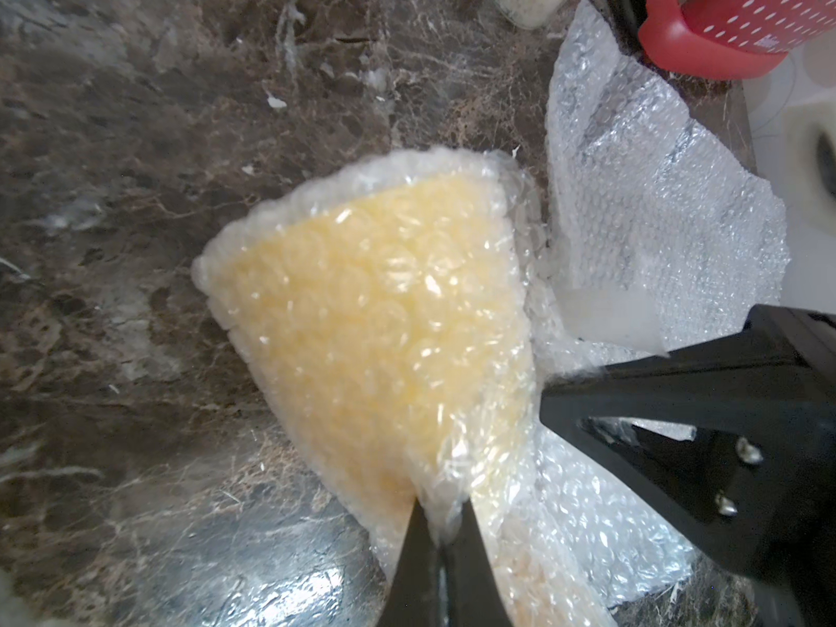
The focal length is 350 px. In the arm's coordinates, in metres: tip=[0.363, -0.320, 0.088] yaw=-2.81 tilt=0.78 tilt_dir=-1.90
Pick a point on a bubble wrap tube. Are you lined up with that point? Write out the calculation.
Bubble wrap tube: pixel (669, 225)
Where the gripper would land if it went straight down: (354, 451)
Error right in the image: about 0.260 m
Error up in the image: about 0.142 m
Image right, in the arm's axes = (cos(yaw), sin(yaw)) = (cos(-2.81), sin(-2.81)) = (-0.946, -0.326)
Image up, in the arm's axes = (-sin(yaw), cos(yaw)) = (0.326, -0.946)
Move = error right * image right + error up * image up = 0.260 * (-0.946, -0.326) + 0.142 * (0.326, -0.946) = (-0.200, -0.219) m
Goal = tip + move = (0.363, -0.320) + (-0.200, -0.219) = (0.163, -0.539) m
Distance to move = sqrt((-0.200)^2 + (-0.219)^2) = 0.297 m
Lined up (within 0.02 m)? 0.297 >= 0.02, so no
